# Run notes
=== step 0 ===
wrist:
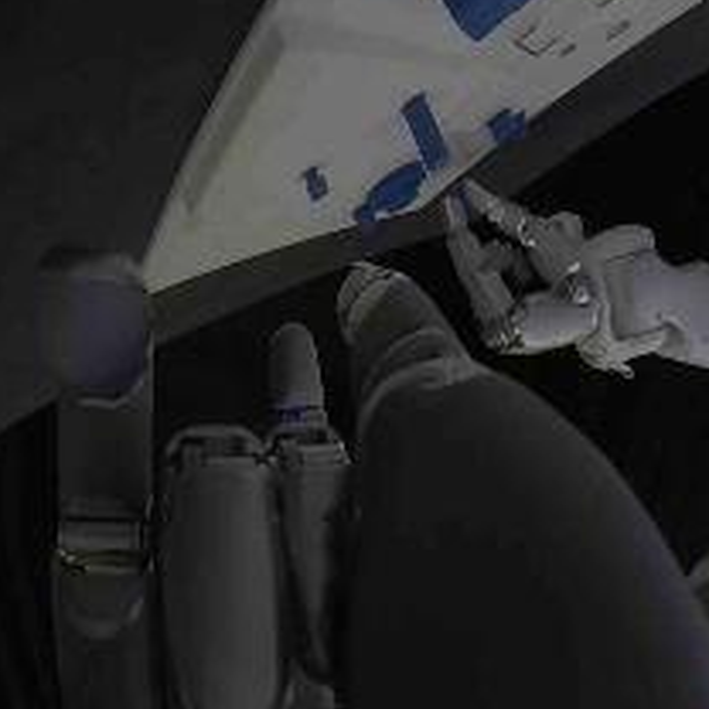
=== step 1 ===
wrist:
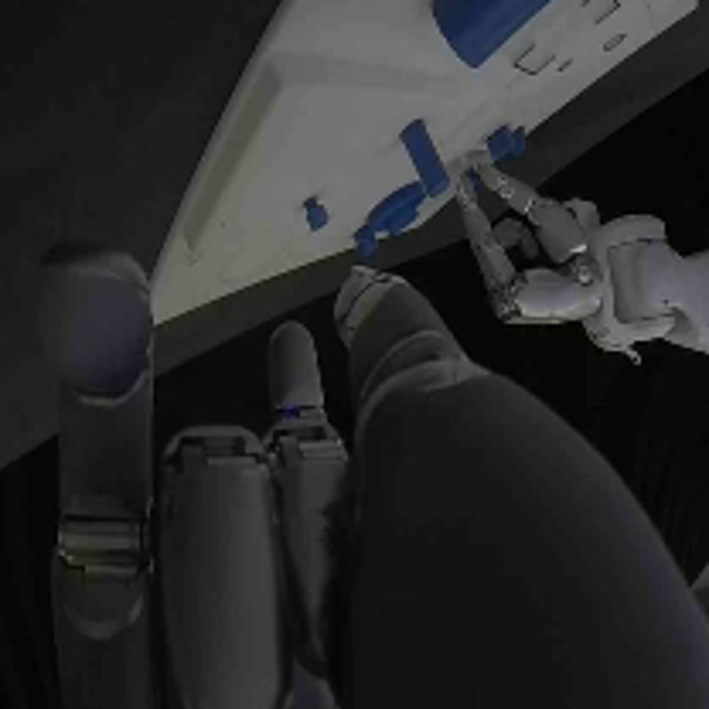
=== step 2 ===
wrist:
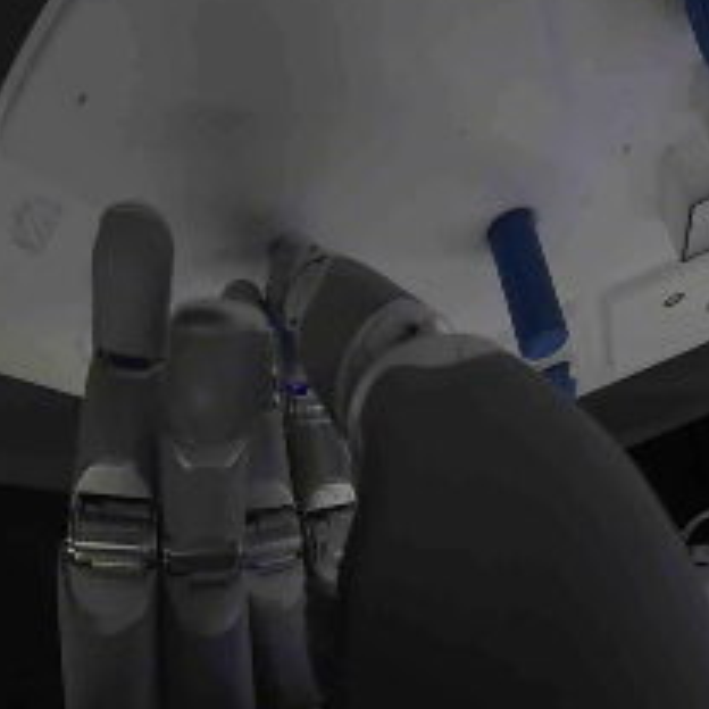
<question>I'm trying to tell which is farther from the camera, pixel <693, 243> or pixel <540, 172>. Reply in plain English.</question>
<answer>It's pixel <693, 243>.</answer>
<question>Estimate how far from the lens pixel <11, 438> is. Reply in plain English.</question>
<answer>That's 21.5 centimeters.</answer>
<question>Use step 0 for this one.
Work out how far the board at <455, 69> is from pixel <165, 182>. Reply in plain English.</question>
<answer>About 18.4 centimeters.</answer>
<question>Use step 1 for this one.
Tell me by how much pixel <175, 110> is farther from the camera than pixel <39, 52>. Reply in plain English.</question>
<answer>Looks like 6.3 centimeters.</answer>
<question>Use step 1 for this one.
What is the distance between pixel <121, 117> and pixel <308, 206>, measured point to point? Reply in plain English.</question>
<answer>It comes to 13.9 centimeters.</answer>
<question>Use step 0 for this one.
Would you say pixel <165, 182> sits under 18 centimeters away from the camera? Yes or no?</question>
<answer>no</answer>
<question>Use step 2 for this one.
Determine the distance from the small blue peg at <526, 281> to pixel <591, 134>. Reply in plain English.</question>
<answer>About 4.6 centimeters.</answer>
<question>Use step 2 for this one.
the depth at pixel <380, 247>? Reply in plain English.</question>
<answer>It's about 14.3 centimeters away.</answer>
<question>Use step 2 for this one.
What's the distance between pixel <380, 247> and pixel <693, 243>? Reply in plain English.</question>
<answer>Roughly 12.8 centimeters.</answer>
